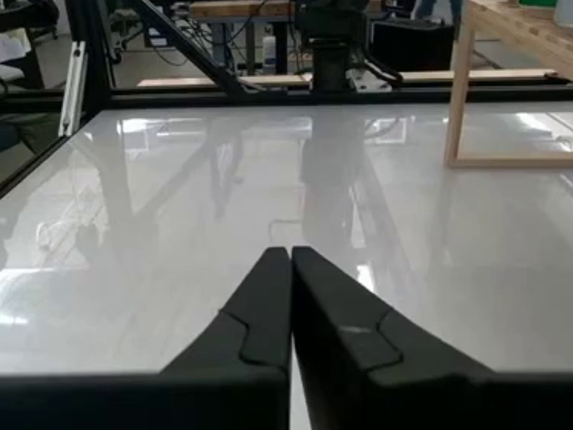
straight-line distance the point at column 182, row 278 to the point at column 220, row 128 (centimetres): 33.4
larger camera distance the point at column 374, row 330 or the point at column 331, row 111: point at column 331, row 111
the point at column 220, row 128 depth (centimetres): 66.5
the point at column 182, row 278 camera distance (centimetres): 37.5
